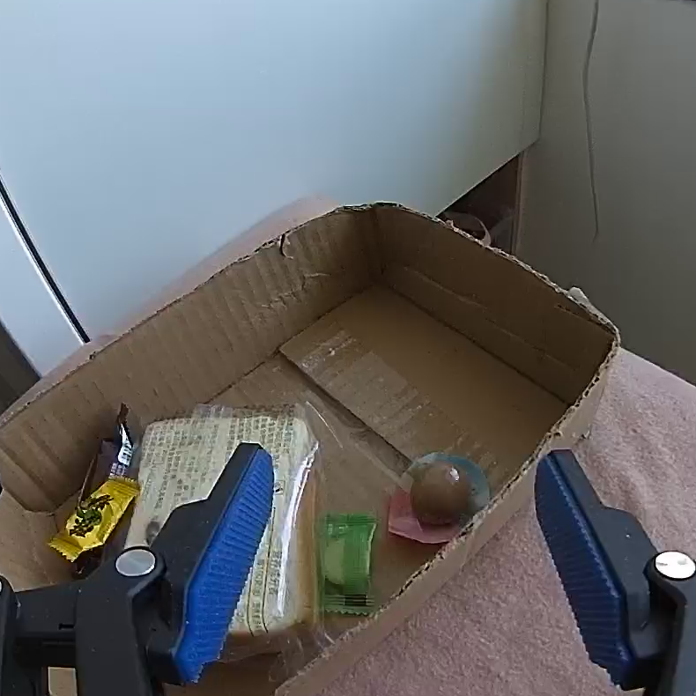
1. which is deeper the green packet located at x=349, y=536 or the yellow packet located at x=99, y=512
the green packet
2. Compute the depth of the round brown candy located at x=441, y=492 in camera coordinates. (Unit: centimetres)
21.6 cm
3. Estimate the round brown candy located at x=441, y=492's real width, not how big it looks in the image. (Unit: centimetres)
2.6 cm
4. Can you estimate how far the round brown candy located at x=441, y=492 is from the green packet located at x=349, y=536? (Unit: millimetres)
44 mm
